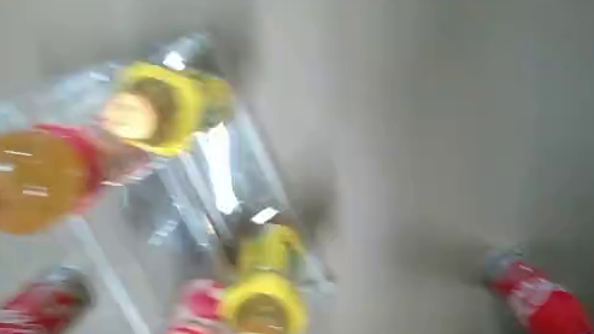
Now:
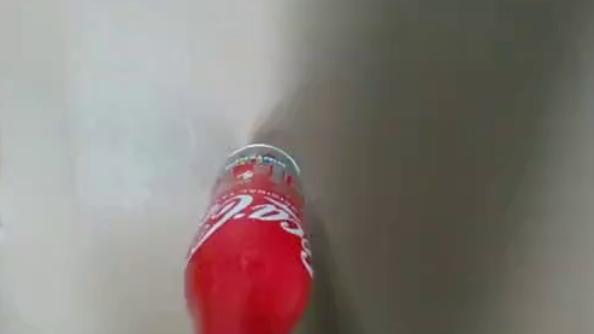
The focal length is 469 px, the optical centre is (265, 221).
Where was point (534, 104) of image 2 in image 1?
out of view
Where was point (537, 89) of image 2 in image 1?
out of view
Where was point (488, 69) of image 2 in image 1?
out of view
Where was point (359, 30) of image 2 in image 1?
[564, 125]
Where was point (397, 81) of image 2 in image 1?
[590, 152]
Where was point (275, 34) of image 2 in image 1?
[509, 133]
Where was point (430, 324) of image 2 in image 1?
out of view
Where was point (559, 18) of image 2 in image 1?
out of view
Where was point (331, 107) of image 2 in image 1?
[546, 173]
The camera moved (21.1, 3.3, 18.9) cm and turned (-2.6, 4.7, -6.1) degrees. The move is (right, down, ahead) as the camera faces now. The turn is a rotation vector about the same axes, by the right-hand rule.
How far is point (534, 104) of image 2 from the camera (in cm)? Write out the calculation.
Same point in image 1: out of view, so can't triangulate
Depth by eye ≈ 30.3 cm
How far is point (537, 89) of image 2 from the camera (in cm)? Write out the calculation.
Same point in image 1: out of view, so can't triangulate
Depth by eye ≈ 29.9 cm
